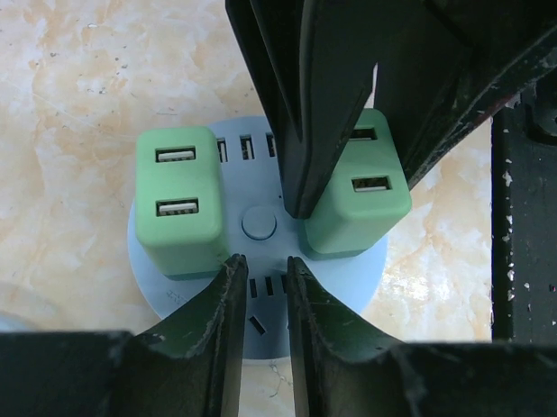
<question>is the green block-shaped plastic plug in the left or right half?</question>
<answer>Right.</answer>
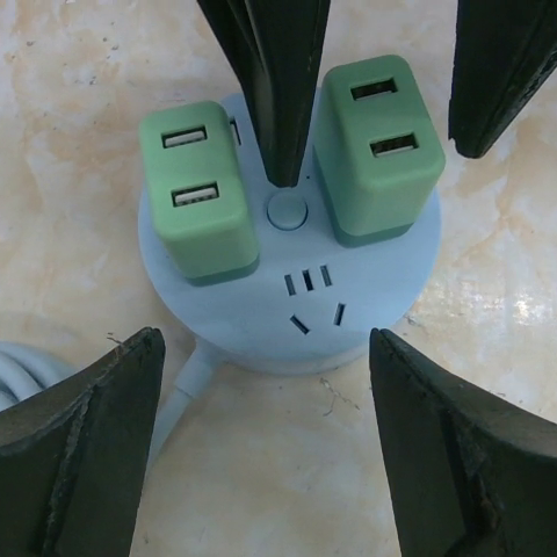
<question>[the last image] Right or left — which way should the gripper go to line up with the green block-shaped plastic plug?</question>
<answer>Right.</answer>
